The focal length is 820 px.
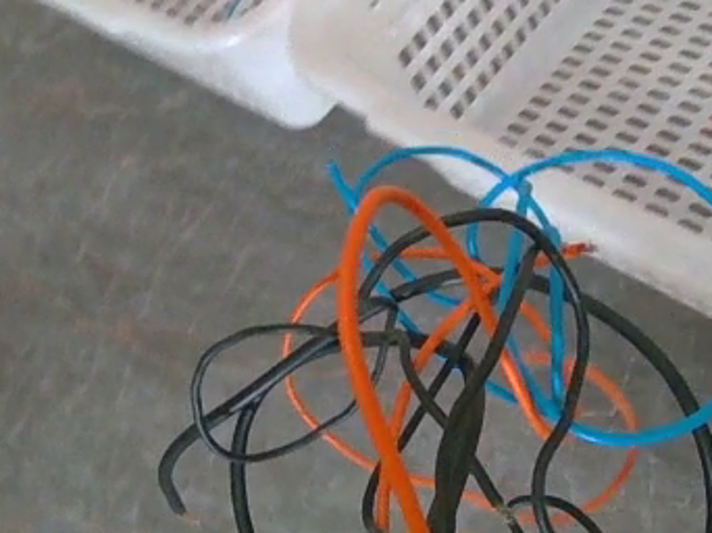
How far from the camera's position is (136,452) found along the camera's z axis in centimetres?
36.0

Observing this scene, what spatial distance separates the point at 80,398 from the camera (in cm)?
38.4

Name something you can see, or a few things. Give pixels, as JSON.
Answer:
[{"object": "tangled cables", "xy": [467, 377]}]

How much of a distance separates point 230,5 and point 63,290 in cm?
19.1

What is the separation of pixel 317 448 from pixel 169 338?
9.5 cm

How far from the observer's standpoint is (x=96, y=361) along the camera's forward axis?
15.40 inches

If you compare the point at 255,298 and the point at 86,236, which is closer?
the point at 255,298

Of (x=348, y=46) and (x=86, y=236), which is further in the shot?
(x=86, y=236)

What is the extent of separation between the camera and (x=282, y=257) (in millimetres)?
390

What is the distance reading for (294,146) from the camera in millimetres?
424

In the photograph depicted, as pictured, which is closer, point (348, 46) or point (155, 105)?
point (348, 46)

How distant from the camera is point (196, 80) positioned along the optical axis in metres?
0.470

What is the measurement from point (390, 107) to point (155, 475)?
0.615 ft

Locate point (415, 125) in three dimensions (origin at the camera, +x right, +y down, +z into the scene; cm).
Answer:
(2.0, -4.6, 26.6)

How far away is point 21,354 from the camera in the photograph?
40.7cm

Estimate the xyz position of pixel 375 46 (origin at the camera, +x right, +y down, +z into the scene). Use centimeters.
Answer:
(0.9, -8.9, 33.1)

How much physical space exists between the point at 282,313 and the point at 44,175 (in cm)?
18.0

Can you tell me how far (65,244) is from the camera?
0.436m
